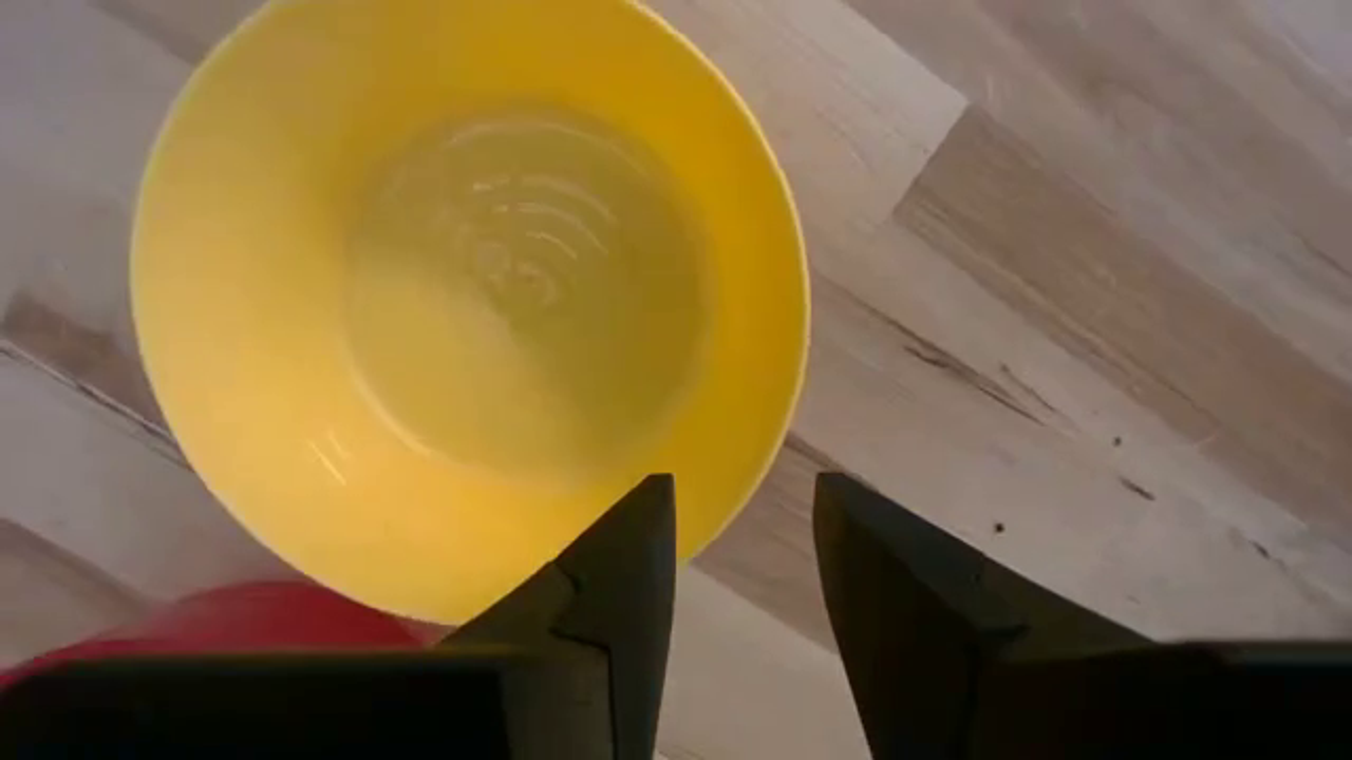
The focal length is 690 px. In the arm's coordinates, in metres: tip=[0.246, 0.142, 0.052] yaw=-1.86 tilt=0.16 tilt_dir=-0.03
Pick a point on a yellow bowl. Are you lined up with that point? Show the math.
Yellow bowl: at (419, 429)
Going straight down, the gripper lands at: (753, 468)
Offset right in the image ≈ -0.078 m
Offset up in the image ≈ -0.003 m
Image right, in the arm's axes = (cos(yaw), sin(yaw)) = (cos(-1.86), sin(-1.86)) = (-0.285, -0.958)
Image up, in the arm's axes = (-sin(yaw), cos(yaw)) = (0.958, -0.285)
Move = offset right × image right + offset up × image up = -0.078 × (-0.285, -0.958) + (-0.003) × (0.958, -0.285) = (0.019, 0.076) m
Goal = tip + move = (0.246, 0.142) + (0.019, 0.076) = (0.265, 0.218) m
Distance to move = √(0.019² + 0.076²) = 0.078 m
Lined up (within 0.02 m)? 0.078 ≥ 0.02, so no
